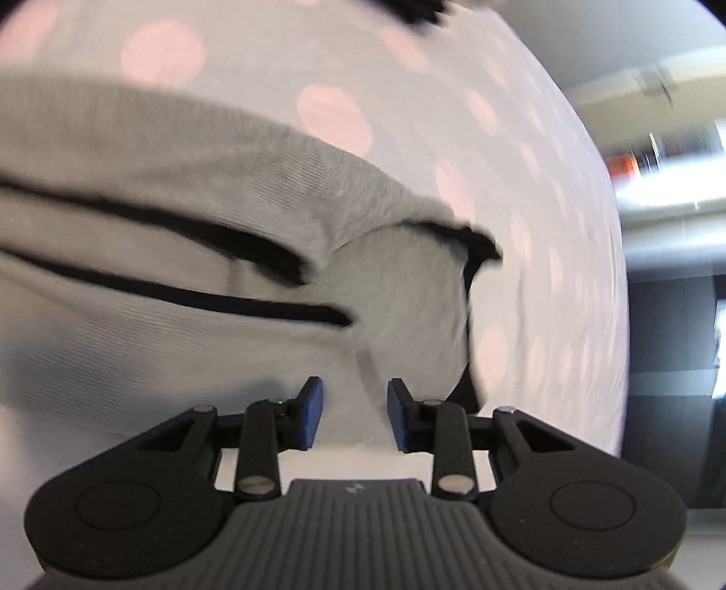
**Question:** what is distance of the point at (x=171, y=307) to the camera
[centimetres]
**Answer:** 16.2 centimetres

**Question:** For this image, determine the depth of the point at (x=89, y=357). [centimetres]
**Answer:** 13.3 centimetres

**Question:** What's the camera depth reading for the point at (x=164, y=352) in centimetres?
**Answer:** 15.8 centimetres

